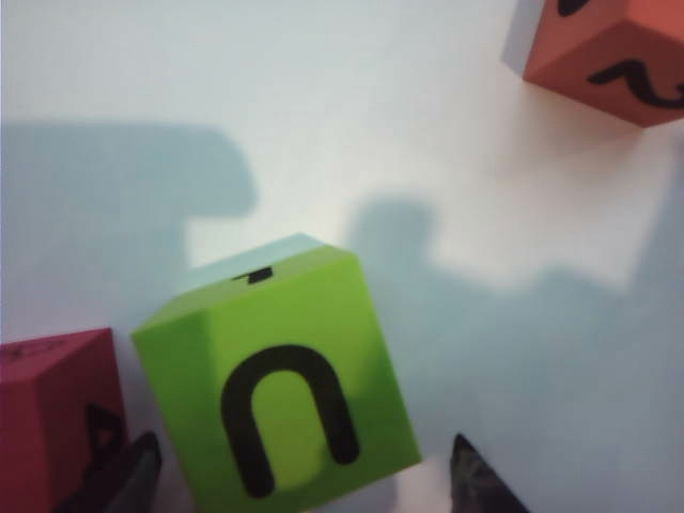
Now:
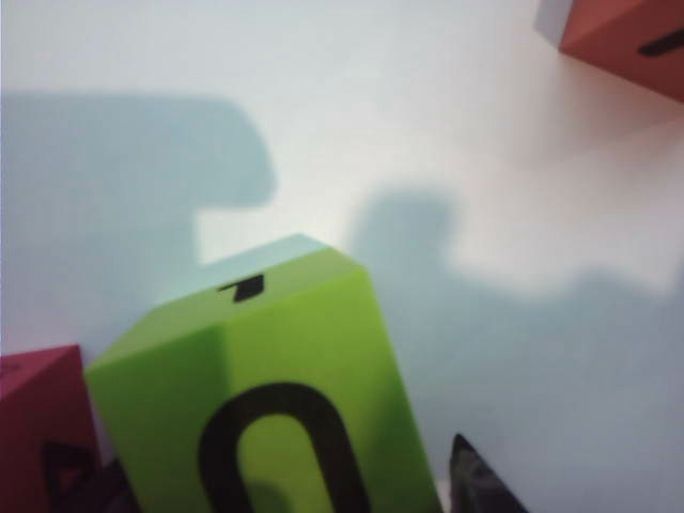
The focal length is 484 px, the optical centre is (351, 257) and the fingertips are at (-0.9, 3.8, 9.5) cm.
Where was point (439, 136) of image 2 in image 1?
[420, 152]
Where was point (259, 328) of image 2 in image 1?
[269, 301]
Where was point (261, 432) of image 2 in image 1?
[272, 385]
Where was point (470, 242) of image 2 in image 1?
[450, 241]
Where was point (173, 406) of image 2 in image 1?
[201, 362]
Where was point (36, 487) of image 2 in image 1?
[81, 440]
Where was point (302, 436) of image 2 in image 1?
[305, 389]
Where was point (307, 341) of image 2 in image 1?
[308, 312]
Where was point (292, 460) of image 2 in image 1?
[297, 408]
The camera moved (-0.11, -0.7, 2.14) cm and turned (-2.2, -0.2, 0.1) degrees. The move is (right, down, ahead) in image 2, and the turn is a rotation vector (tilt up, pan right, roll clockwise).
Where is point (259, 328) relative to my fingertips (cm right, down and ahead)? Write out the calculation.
Same point in image 1: (269, 301)
Lens distortion: small
Without the rotation = (269, 301) rotated by (2.2, 0.2, -0.1) degrees = (271, 282)
Shift in y = 282 - 328 = -46 px
Pixels from centre = 282 - 257 = 25 px
Depth = (focal length * move down - pixels from centre * move ahead) / shift = (484 * (-0.7) - 25 * 2.14) / (-46) = (-338.8 - 53.5) / (-46) = -392.3 / (-46) = 8.5 cm
Right of the camera = (x - centre x) * depth / focal length = (259 - 351) * 8.5 / 484 = -1.6 cm
Down from the camera = (y - centre y) * depth / focal length = (328 - 257) * 8.5 / 484 = 1.2 cm
From the fingertips = (right, down, depth) - fingertips = (-1.6, 1.2, 8.5) - (-0.9, 3.8, 9.5) = (-0.7, -2.6, -1.0) cm
If I closed now, would that point be between the fingertips? no
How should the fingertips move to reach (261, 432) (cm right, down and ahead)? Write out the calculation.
Same point in image 1: (272, 385)
Lens distortion: small
Without the rotation = (272, 385) rotated by (2.2, 0.2, -0.1) degrees = (275, 365)
Shift in y = 365 - 432 = -67 px
Pixels from centre = 365 - 257 = 108 px
Depth = (focal length * move down - pixels from centre * move ahead) / shift = (484 * (-0.7) - 108 * 2.14) / (-67) = (-338.8 - 231.12) / (-67) = -569.92 / (-67) = 8.5 cm
Right of the camera = (x - centre x) * depth / focal length = (261 - 351) * 8.5 / 484 = -1.6 cm
Down from the camera = (y - centre y) * depth / focal length = (432 - 257) * 8.5 / 484 = 3.1 cm
From the fingertips = (right, down, depth) - fingertips = (-1.6, 3.1, 8.5) - (-0.9, 3.8, 9.5) = (-0.7, -0.7, -1.0) cm
If I closed now, would that point be between the fingertips? maybe
